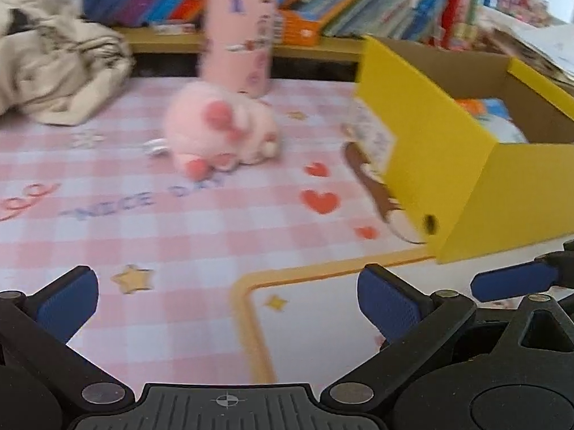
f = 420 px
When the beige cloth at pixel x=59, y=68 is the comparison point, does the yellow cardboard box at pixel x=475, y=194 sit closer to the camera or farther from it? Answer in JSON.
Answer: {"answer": "closer"}
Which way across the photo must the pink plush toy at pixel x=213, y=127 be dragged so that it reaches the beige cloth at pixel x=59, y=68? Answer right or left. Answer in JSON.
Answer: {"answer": "left"}
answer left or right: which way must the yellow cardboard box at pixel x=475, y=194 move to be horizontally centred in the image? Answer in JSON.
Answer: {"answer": "left"}
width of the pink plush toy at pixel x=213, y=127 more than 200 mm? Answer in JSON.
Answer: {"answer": false}
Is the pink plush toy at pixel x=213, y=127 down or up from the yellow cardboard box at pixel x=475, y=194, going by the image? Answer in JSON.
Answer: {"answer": "up"}
